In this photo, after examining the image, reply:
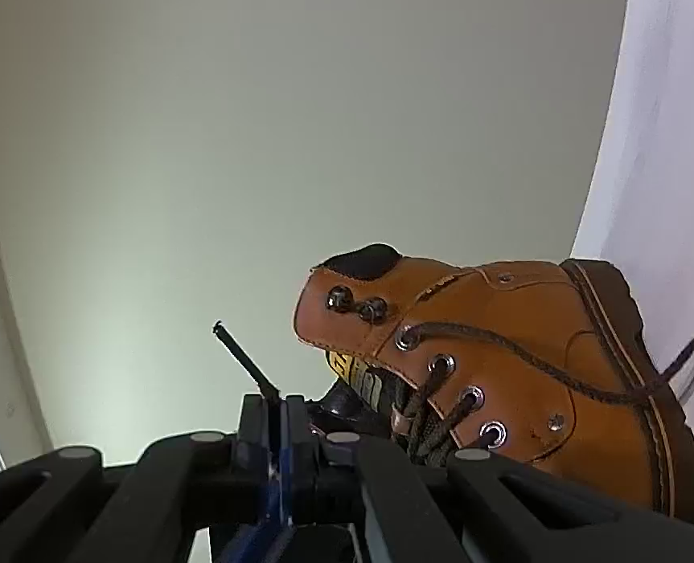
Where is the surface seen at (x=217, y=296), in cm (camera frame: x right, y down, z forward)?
(-51.3, 6.1, 232.8)

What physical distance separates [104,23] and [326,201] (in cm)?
100.0

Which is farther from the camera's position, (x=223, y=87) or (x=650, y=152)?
(x=223, y=87)

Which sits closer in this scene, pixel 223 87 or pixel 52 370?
pixel 223 87

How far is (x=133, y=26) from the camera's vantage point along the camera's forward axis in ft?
5.782

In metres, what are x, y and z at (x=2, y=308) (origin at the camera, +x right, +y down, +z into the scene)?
(-1.486, 0.119, 2.276)

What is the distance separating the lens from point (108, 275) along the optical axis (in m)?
2.311

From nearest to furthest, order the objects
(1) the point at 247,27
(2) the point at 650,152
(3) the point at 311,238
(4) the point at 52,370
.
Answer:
(2) the point at 650,152, (1) the point at 247,27, (3) the point at 311,238, (4) the point at 52,370

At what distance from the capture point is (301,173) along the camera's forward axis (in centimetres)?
202.5

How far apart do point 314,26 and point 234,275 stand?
100.1 cm

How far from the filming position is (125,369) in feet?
8.507

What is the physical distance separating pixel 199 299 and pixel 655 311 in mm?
2181

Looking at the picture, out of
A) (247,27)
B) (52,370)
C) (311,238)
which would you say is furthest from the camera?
(52,370)

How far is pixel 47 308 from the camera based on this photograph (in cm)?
242.5

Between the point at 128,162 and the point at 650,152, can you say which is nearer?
the point at 650,152

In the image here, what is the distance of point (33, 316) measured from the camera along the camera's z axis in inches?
96.91

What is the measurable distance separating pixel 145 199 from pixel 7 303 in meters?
0.874

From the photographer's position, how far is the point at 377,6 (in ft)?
5.573

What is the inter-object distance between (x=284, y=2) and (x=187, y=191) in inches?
30.32

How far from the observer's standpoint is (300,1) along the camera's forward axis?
1706 millimetres

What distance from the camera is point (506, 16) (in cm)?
167.7

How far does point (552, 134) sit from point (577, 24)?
0.383 meters

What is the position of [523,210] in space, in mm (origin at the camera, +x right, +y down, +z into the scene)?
(630, -246, 2036)
